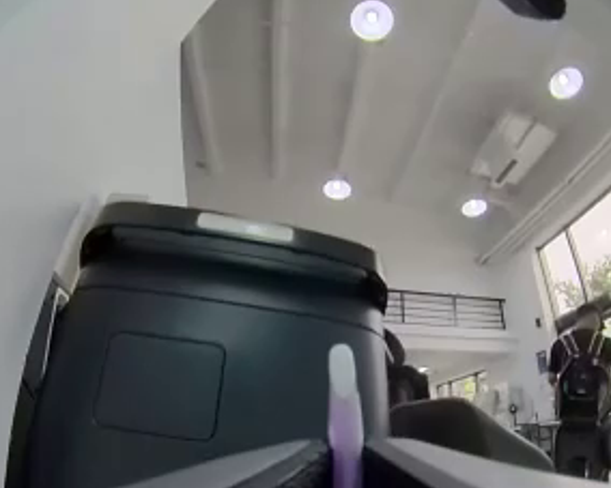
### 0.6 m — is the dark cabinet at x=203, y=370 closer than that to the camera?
yes

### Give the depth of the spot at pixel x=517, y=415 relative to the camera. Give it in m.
4.67 m

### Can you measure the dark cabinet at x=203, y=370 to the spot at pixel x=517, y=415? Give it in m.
6.53 m

